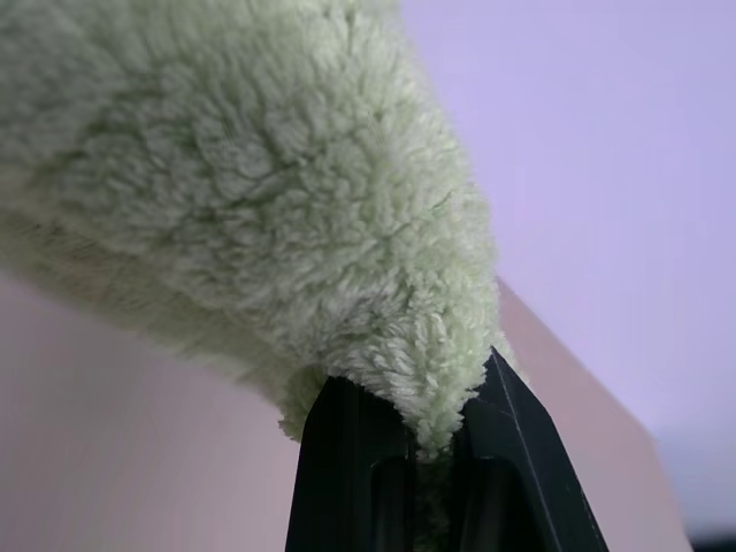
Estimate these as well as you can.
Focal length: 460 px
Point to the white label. no white label visible
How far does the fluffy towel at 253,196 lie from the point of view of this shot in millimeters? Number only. 57
